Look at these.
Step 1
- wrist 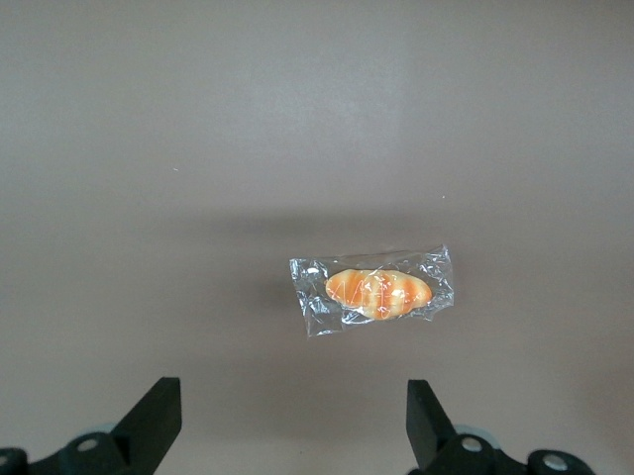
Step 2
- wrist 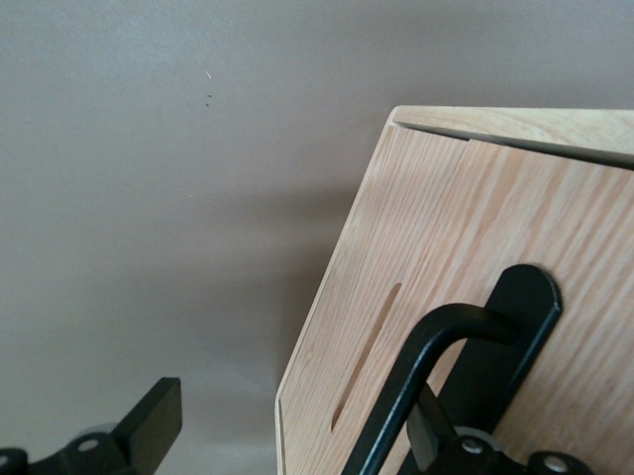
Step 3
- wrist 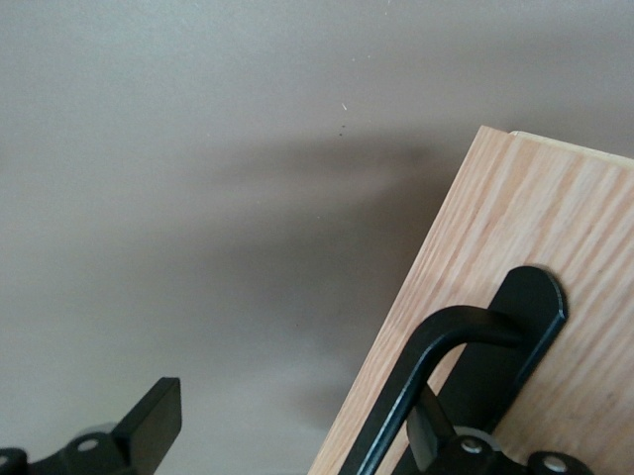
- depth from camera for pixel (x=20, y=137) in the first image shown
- 46.5 centimetres
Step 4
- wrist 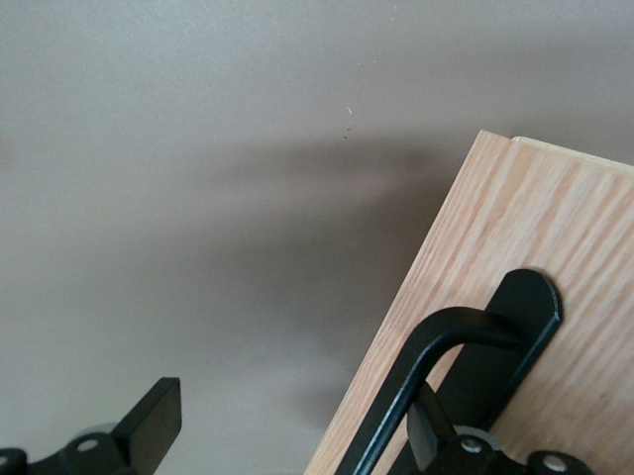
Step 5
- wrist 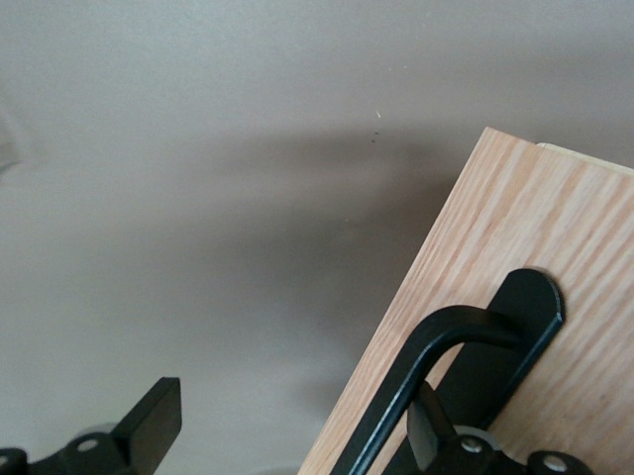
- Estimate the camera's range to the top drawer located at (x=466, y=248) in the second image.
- 16.9 centimetres
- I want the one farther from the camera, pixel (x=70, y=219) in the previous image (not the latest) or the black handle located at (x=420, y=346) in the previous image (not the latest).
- Pixel (x=70, y=219) in the previous image (not the latest)
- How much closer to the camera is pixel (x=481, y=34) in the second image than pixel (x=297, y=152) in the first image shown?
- 14.1 centimetres
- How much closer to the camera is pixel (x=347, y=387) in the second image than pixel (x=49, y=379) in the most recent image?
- 17.3 centimetres
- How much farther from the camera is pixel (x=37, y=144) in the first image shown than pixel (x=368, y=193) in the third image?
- 10.4 centimetres
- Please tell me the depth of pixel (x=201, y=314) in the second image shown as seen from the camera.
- 38.3 centimetres
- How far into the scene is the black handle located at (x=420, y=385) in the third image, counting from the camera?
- 12.9 centimetres
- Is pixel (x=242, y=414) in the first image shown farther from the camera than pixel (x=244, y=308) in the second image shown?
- Yes
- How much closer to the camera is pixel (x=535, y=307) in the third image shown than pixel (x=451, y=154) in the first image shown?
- 34.0 centimetres
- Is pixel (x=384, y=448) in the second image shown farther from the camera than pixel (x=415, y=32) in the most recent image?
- No
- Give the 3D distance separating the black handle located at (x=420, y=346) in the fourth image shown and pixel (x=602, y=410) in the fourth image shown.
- 5.3 centimetres
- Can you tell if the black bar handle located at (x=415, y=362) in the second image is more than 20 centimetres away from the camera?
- No
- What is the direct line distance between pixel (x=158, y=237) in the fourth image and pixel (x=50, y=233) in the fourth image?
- 9.5 centimetres
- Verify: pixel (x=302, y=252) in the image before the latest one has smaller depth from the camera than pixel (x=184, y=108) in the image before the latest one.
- No
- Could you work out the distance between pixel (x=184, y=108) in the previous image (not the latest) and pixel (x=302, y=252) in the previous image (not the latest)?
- 16.9 centimetres
